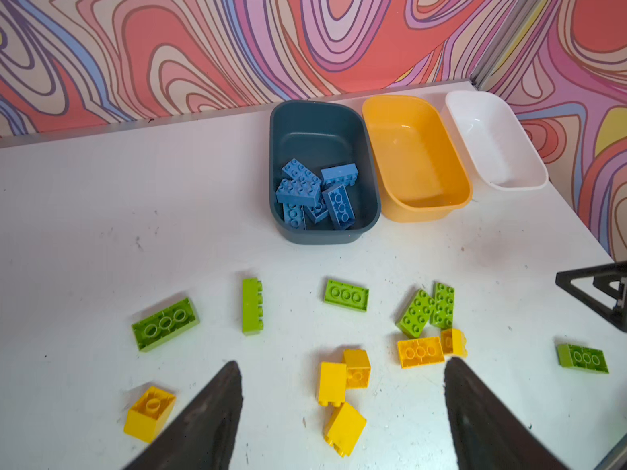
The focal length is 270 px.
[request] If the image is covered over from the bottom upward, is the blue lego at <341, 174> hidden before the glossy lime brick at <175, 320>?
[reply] no
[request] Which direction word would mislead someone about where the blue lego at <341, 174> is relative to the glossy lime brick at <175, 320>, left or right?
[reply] left
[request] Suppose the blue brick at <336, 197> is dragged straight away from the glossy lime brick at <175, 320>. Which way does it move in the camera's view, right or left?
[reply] right
